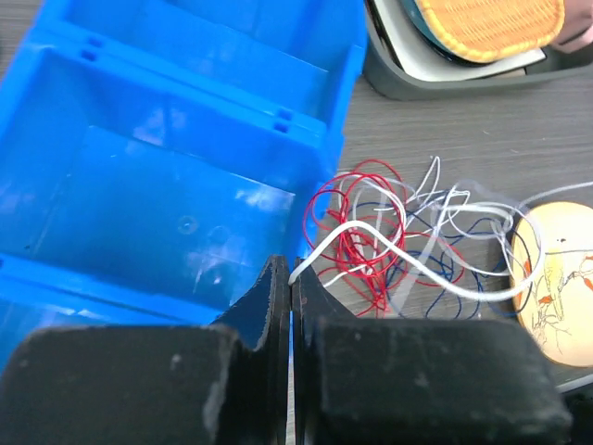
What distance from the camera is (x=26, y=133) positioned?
0.238 meters

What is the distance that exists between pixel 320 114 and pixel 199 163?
136 millimetres

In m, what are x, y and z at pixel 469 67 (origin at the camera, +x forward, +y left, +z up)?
(0.422, -0.201, 0.184)

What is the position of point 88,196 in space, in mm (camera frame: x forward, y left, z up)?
(318, 184, 25)

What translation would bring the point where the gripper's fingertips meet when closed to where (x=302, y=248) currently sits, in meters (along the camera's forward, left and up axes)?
(0.162, -0.008, -0.003)

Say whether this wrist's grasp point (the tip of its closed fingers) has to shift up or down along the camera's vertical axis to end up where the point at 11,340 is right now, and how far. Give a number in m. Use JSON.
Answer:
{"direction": "down", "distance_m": 0.074}

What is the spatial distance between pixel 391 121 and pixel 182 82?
260 millimetres

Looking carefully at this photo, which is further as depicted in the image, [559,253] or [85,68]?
[559,253]

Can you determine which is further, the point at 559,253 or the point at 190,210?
the point at 559,253

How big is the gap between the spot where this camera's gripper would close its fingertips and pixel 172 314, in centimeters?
10.9

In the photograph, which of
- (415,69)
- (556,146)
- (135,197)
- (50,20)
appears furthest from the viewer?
(556,146)

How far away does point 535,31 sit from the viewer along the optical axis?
0.409 m

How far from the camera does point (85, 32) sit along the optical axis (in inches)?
9.28

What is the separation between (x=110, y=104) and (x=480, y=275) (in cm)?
41.6

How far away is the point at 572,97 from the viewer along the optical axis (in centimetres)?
52.2

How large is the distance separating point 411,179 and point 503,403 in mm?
412

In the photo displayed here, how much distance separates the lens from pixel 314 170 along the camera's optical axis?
30.6 cm

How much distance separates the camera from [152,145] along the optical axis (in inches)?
13.37

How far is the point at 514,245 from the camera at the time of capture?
411mm

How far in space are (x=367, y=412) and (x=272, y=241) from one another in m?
0.330

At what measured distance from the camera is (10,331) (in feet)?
0.935

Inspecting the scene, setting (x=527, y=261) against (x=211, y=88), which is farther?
(x=527, y=261)

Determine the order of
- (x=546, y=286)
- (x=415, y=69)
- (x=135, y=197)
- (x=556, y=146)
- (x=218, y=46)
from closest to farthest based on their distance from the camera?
(x=135, y=197) → (x=218, y=46) → (x=415, y=69) → (x=546, y=286) → (x=556, y=146)

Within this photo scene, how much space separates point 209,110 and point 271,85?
15.3 centimetres

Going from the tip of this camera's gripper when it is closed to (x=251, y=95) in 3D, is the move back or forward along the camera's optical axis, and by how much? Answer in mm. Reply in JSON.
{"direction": "forward", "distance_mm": 112}

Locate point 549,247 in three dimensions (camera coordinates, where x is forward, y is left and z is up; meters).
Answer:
(0.448, -0.314, -0.029)

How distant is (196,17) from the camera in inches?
14.76
